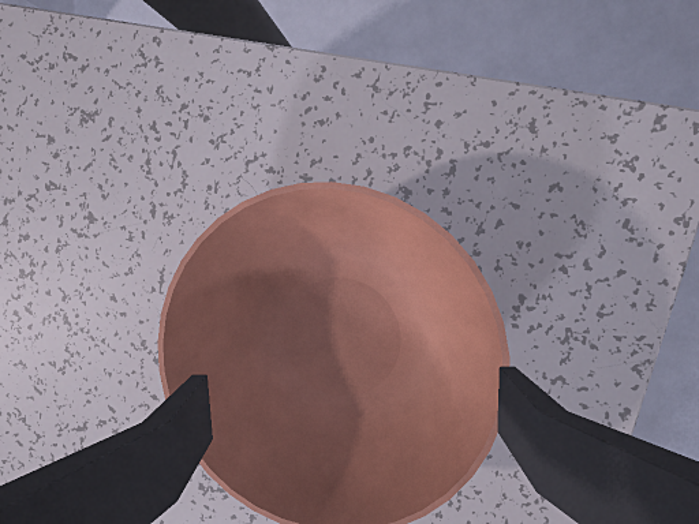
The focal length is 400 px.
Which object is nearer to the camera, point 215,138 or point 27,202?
point 215,138

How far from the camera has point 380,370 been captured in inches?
9.17

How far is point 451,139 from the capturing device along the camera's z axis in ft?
0.721

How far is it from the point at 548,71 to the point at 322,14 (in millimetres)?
619

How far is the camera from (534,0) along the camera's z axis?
1.016 meters

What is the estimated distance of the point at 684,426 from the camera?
3.382 feet

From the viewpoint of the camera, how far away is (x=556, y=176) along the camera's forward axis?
212mm

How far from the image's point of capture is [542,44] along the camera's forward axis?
102.1 centimetres

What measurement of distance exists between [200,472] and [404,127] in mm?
252

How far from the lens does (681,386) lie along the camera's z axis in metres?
1.025

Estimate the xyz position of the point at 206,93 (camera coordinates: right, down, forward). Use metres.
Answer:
(-0.086, -0.102, 0.243)

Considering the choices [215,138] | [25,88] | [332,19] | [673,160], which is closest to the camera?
[673,160]

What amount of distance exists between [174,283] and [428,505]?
0.160m

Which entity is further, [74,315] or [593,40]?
[593,40]

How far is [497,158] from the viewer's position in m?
0.216

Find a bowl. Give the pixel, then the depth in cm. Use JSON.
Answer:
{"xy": [336, 355], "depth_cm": 23.7}

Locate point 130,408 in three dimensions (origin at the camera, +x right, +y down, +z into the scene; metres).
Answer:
(-0.147, 0.098, 0.270)

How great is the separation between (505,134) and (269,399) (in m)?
0.199
